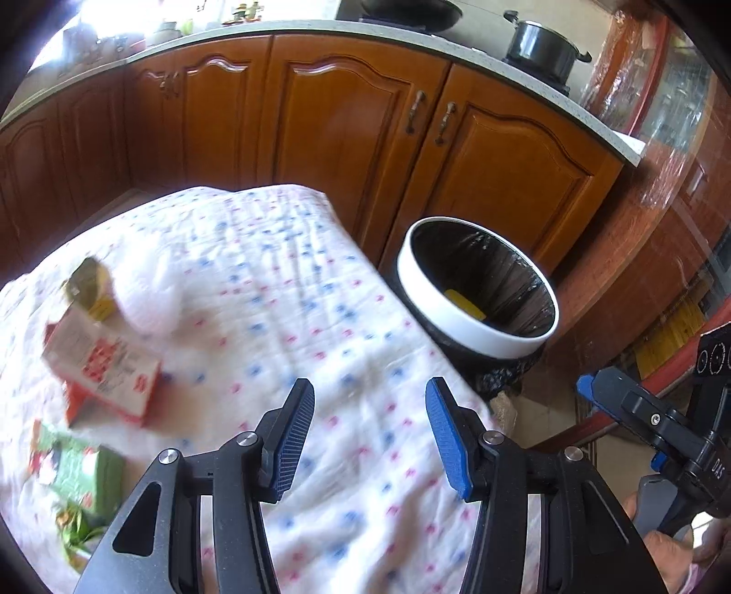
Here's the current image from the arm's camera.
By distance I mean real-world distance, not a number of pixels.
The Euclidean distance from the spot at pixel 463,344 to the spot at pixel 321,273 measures 13.9 centimeters.
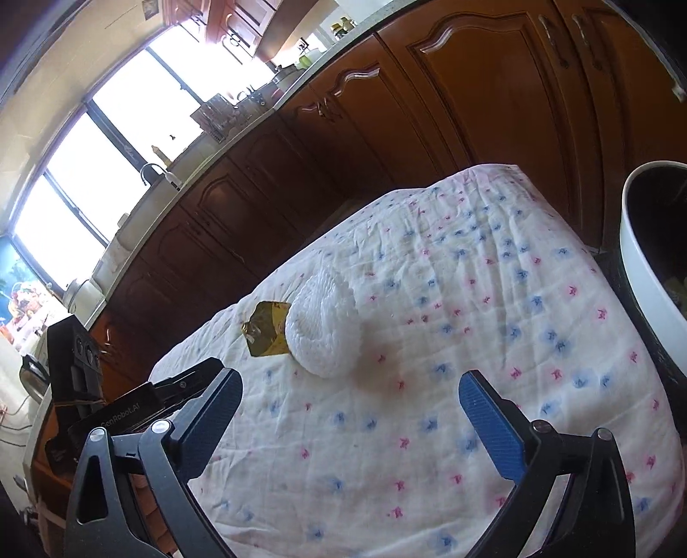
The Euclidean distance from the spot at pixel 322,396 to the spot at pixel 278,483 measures 8.5 centimeters.
